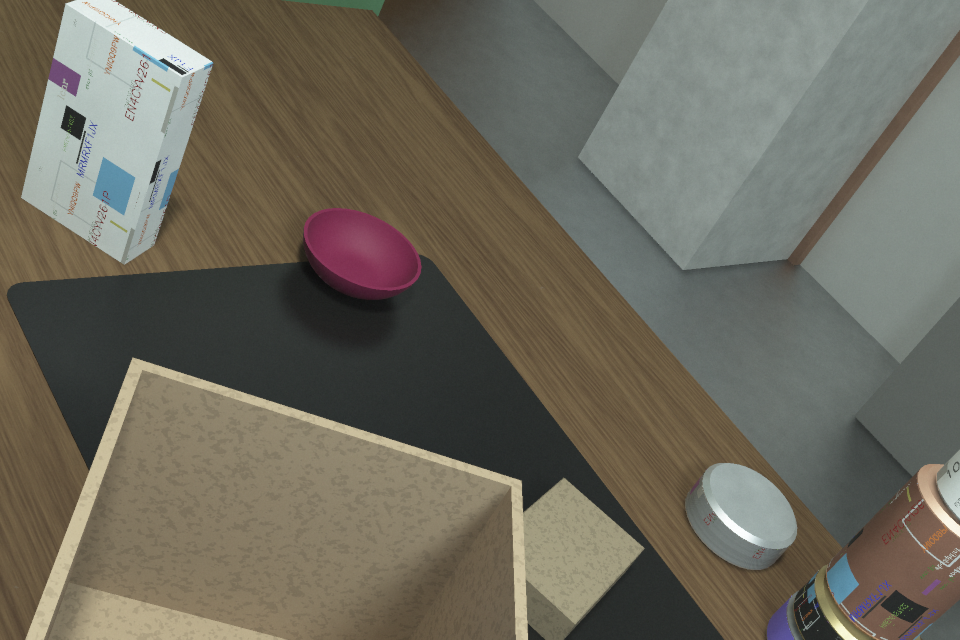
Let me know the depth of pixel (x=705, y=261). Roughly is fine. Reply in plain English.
Pixel (x=705, y=261) lies at roughly 115 inches from the camera.
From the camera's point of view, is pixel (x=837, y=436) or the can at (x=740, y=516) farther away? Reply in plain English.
Of the pair the can at (x=740, y=516) and pixel (x=837, y=436), the one farther out is pixel (x=837, y=436).
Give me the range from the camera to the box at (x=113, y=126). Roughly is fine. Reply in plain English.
The camera sees the box at (x=113, y=126) at a depth of 30 inches.
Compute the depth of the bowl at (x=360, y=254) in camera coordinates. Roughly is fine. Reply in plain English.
In this image, the depth of the bowl at (x=360, y=254) is roughly 37 inches.
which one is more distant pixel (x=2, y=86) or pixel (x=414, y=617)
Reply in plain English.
Between pixel (x=414, y=617) and pixel (x=2, y=86), the one that lies farther from the camera is pixel (x=2, y=86).
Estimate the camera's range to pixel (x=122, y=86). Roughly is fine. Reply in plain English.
From the lens, pixel (x=122, y=86) is about 30 inches away.
